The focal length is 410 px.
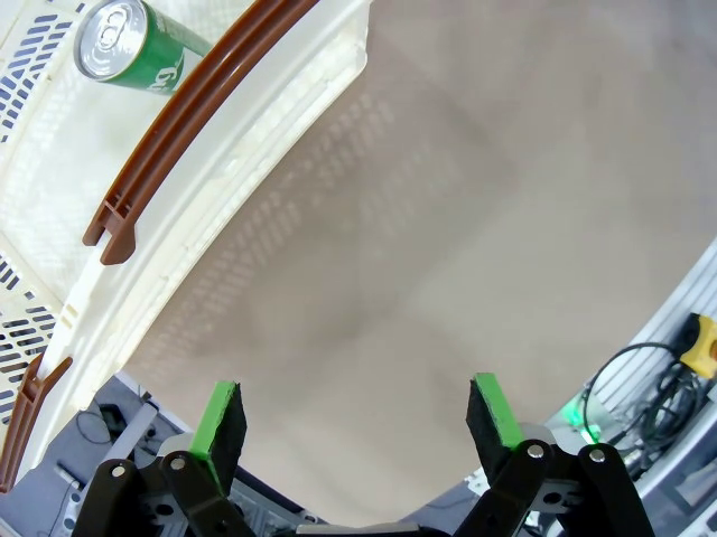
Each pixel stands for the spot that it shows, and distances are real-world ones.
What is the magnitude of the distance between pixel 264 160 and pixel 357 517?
0.400m

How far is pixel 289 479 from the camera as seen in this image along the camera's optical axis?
403 millimetres

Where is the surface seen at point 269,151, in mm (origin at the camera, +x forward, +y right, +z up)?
(262, -59, 84)

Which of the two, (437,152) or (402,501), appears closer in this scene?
(437,152)

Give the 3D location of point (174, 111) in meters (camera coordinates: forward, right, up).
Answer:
(0.109, -0.056, 0.050)

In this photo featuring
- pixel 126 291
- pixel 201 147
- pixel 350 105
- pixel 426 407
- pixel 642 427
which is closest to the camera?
pixel 201 147

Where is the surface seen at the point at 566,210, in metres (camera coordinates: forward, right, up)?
(0.318, 0.182, 0.056)

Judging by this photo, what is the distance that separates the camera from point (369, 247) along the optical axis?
32.9cm

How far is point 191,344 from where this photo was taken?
1.168ft

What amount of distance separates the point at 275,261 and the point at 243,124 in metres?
0.195

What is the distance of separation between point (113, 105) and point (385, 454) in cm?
42.6

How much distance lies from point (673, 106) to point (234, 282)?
0.453 metres

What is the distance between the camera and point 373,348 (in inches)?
13.97

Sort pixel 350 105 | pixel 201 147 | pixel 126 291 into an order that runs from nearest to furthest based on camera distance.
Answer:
pixel 201 147 → pixel 126 291 → pixel 350 105

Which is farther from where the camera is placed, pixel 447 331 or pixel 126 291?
pixel 447 331

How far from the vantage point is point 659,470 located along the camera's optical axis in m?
0.521

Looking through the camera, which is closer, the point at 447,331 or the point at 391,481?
the point at 447,331

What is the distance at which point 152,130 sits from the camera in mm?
110

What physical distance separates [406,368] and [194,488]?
0.966 ft

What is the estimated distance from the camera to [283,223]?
0.324 m

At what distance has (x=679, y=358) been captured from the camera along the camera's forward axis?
1.629 feet

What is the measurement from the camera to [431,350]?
35.5cm

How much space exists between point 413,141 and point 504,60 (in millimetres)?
105
